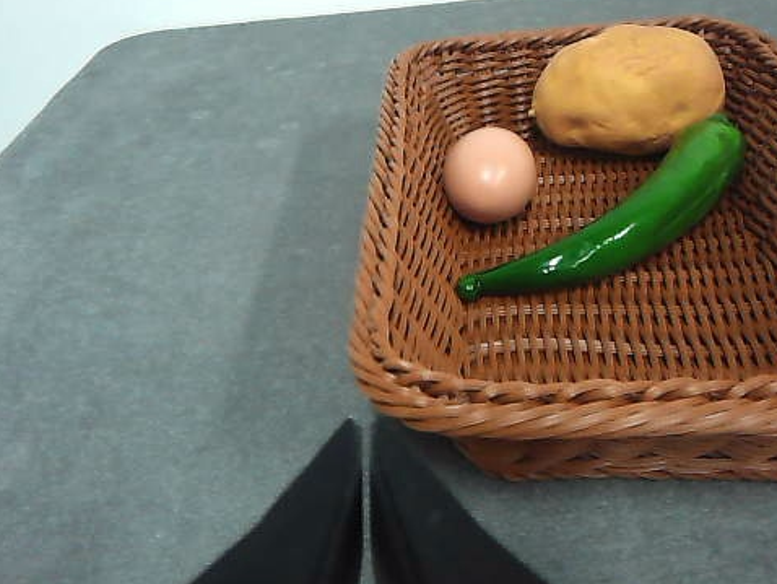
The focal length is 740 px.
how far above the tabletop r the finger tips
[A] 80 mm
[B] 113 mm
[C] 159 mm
B
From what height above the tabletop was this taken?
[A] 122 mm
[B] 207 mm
B
